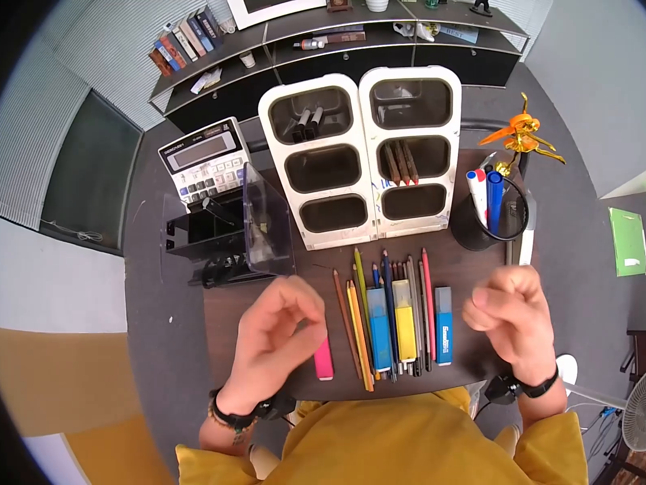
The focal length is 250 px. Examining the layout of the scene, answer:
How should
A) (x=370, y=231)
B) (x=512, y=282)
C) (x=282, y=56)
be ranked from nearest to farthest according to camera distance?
1. (x=512, y=282)
2. (x=370, y=231)
3. (x=282, y=56)

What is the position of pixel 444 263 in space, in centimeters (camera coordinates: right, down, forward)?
(18.2, 3.1, 34.3)

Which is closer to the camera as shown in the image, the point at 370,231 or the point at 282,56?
the point at 370,231

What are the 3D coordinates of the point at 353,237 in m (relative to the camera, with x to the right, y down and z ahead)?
(0.042, -0.007, 0.348)

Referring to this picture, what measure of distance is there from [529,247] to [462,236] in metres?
0.113

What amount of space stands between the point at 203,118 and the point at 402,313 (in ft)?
4.824

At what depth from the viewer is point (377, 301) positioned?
1.074 feet

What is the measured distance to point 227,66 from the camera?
1.111 metres

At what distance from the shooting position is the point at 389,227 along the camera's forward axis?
1.100 ft

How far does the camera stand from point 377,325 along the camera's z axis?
319 millimetres

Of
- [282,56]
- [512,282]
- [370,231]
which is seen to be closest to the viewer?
[512,282]

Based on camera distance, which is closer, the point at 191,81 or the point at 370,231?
the point at 370,231

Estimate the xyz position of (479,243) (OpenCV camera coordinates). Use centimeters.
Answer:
(24.1, 0.1, 33.1)

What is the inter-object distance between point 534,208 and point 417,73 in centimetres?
27.3

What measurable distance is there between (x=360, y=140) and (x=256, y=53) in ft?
4.340

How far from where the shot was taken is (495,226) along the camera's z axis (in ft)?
0.939

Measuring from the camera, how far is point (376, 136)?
0.240m

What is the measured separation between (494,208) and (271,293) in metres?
0.280

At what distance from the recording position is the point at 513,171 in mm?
312

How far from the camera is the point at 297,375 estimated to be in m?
0.349

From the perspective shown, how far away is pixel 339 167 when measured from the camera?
31.3cm

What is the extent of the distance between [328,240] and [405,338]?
0.579ft

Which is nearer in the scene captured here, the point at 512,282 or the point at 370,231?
the point at 512,282
